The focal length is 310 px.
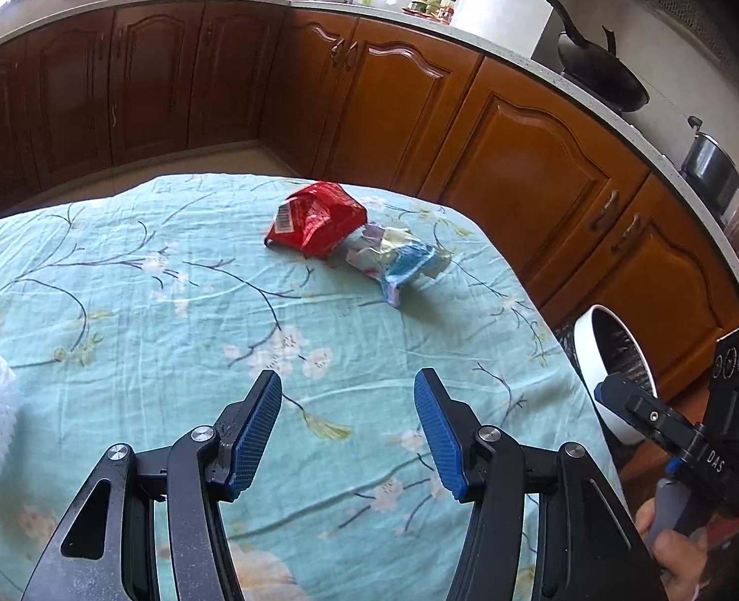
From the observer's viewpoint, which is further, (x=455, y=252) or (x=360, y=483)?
(x=455, y=252)

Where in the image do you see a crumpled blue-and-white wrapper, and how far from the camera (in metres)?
[400, 259], 0.229 metres

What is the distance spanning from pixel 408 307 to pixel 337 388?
0.321 feet

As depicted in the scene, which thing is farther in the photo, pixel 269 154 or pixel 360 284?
pixel 269 154

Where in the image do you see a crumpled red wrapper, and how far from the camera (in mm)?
(315,219), 233 mm

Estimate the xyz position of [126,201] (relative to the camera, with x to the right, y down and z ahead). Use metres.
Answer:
(-0.231, -0.096, 0.215)

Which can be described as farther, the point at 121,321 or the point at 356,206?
the point at 356,206

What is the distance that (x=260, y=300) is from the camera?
207mm

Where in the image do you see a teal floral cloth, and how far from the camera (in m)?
(161, 294), 0.177 m

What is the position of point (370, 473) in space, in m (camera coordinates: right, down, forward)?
(0.002, 0.099, 0.156)

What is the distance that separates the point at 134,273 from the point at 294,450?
16.9 cm

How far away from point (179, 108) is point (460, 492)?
54.05 inches

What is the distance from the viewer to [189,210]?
0.236 metres

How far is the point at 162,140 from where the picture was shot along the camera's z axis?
0.916 metres

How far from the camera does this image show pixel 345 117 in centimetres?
87.3

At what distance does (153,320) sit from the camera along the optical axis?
0.163 metres

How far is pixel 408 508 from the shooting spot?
148mm

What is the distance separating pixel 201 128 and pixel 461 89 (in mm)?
1047

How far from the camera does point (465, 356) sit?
9.45 inches

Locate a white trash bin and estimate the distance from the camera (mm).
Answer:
(591, 349), 276 mm

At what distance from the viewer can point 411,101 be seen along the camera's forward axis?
700 millimetres
